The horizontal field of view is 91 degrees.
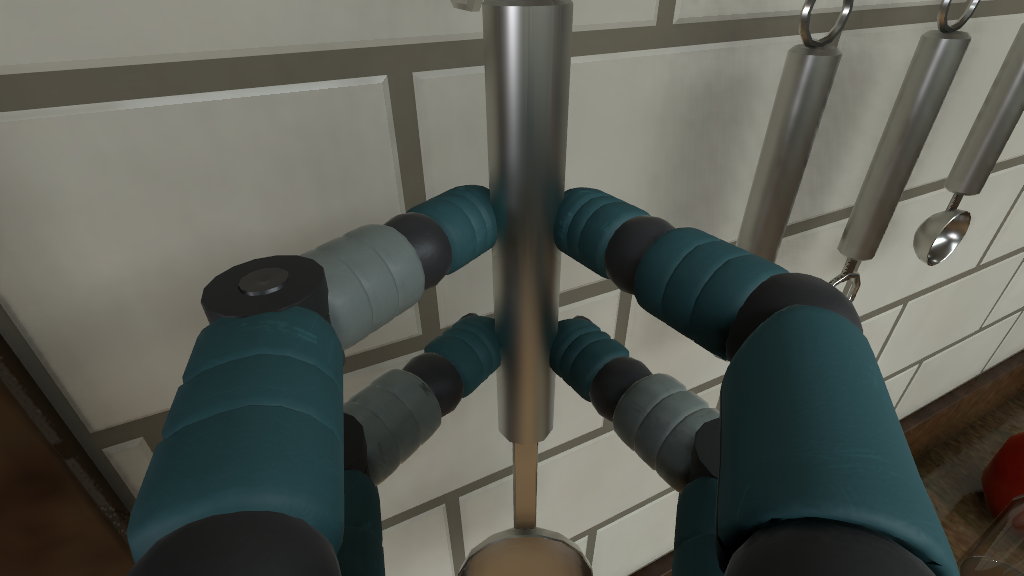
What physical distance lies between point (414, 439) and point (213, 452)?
0.06 metres

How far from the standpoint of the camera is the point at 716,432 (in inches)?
3.90

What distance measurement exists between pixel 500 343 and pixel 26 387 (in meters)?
0.14

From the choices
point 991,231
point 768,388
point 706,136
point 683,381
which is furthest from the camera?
point 991,231

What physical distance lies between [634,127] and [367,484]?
169 mm

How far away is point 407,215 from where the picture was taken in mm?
98

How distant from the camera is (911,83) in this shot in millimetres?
213

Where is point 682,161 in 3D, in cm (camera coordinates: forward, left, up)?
(22.6, -7.7, 5.7)

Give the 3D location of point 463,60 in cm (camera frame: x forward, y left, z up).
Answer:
(16.2, 1.6, 7.3)

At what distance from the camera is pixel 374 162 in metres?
0.16

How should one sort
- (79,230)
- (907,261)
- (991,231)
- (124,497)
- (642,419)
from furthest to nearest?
(991,231) > (907,261) > (124,497) > (79,230) > (642,419)

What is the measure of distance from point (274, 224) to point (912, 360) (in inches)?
23.47

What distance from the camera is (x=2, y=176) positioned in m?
0.12

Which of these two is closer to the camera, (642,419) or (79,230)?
(642,419)

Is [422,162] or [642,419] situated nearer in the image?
[642,419]

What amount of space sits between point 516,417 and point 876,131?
277 mm

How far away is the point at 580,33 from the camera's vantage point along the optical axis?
17.5 centimetres

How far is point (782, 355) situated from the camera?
62mm

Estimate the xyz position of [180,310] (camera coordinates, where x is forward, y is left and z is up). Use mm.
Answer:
(159, 105, -7)

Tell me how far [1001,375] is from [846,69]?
0.67m

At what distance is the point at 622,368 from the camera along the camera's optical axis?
0.12 m

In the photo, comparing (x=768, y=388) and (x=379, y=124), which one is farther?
(x=379, y=124)

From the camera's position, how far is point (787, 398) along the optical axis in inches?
2.21
